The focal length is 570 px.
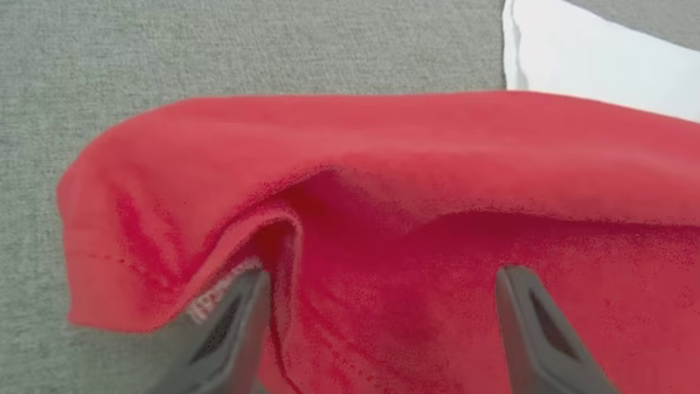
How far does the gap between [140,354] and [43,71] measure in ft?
0.301

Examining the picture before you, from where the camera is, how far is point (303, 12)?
221mm

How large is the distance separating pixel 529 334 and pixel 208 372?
0.049 metres

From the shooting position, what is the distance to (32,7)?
0.185 m

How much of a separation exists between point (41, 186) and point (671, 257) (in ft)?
0.562

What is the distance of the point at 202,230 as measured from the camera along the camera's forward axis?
0.114 m

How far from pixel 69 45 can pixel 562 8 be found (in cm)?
21.3

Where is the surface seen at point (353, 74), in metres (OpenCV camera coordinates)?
(0.002, -0.042, 0.203)

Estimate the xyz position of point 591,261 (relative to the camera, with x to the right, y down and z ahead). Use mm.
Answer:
(68, 18, 154)

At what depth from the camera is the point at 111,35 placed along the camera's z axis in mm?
186

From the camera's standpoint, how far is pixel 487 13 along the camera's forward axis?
260 mm

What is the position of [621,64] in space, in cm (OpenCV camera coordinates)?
(12.2, -6.0, 25.6)

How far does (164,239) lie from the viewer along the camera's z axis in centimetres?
11.8

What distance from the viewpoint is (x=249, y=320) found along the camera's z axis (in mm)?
93

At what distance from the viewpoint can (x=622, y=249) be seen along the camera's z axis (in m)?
0.156

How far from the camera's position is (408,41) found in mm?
226

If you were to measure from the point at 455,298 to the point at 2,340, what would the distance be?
0.344 ft

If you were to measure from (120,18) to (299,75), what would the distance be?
0.195ft
